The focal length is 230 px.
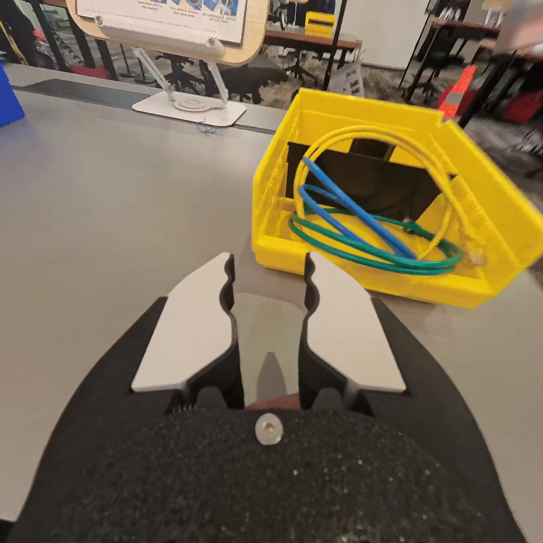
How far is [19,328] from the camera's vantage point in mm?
182

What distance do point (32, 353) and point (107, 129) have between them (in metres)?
0.431

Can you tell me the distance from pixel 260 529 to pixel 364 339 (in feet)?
0.175

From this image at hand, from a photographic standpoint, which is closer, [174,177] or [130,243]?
[130,243]

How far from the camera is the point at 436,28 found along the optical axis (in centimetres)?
302.4

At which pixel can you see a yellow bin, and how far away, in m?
[496, 200], 0.201 m

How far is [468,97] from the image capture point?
3159mm

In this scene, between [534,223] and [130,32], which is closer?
[534,223]

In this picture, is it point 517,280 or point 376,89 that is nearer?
point 517,280

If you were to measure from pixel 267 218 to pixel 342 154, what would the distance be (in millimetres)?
129

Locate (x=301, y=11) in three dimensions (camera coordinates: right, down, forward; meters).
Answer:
(0.264, -2.326, 2.038)

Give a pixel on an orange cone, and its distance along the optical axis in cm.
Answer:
(455, 91), 134.0 cm

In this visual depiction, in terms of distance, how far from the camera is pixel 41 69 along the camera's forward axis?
1.995ft

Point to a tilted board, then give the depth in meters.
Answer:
(170, 33), 0.366 meters

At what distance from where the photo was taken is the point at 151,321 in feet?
0.263

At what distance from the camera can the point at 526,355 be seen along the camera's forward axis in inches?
8.22

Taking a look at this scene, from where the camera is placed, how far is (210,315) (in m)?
0.083

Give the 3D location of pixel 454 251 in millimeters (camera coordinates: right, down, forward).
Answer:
(179, -19, 222)

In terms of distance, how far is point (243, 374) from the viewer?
0.577 feet

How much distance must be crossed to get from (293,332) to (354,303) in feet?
0.395
